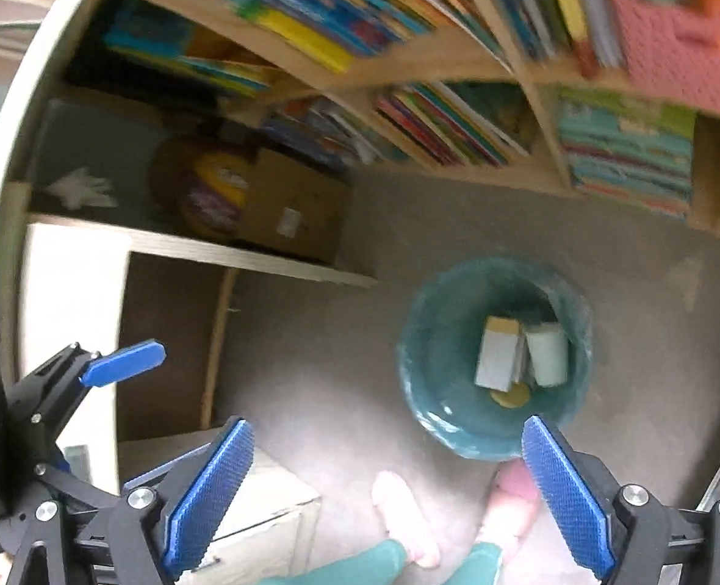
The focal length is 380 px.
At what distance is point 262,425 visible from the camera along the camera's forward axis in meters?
1.017

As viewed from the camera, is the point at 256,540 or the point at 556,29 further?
the point at 256,540

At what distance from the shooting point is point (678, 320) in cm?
46.3

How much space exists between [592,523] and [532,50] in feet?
1.250

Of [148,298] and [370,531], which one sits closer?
[370,531]

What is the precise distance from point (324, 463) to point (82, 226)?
77.8 cm

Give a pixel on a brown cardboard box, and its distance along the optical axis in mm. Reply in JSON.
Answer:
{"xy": [291, 209], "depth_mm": 775}

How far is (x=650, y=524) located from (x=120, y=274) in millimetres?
445

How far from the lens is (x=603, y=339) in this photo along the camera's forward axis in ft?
1.789

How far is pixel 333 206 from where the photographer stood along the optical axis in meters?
0.871

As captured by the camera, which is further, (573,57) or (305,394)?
(305,394)

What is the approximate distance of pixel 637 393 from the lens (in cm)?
49.3

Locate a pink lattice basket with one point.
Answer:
[712,57]

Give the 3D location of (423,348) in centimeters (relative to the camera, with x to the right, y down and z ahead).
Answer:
(8.7, 7.5, 50.3)

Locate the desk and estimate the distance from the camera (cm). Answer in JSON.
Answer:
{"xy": [72, 313], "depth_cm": 30.8}

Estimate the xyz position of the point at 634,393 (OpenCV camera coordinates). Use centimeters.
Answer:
(46.7, 16.5, 49.6)

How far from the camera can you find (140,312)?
881mm

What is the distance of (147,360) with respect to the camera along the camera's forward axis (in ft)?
0.679

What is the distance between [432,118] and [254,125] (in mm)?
365

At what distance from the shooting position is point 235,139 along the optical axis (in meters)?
0.721
